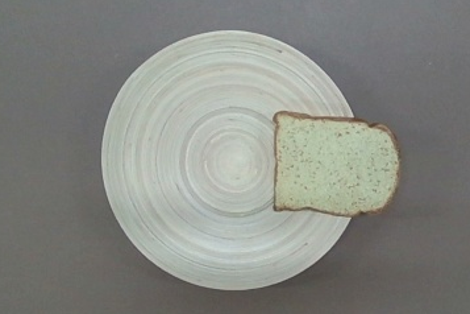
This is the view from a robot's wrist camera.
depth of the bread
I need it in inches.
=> About 22.2 in.
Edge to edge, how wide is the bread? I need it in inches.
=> About 5.5 in.
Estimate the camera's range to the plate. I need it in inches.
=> About 23.9 in.
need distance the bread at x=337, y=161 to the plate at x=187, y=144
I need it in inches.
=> About 7.1 in.
